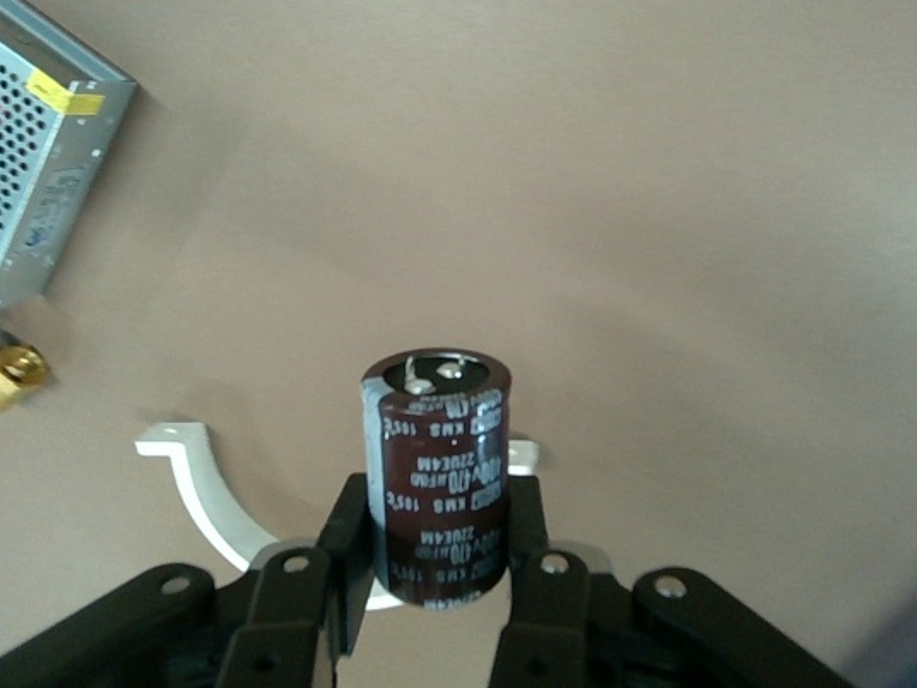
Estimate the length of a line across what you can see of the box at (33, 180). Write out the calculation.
Physical size: about 13.9 cm
Opposite edges: (33, 7), (33, 296)
Size in the image = 296 - 7 = 289 px
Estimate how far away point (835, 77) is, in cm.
25.8
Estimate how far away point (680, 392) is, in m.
0.302
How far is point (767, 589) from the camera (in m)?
0.321
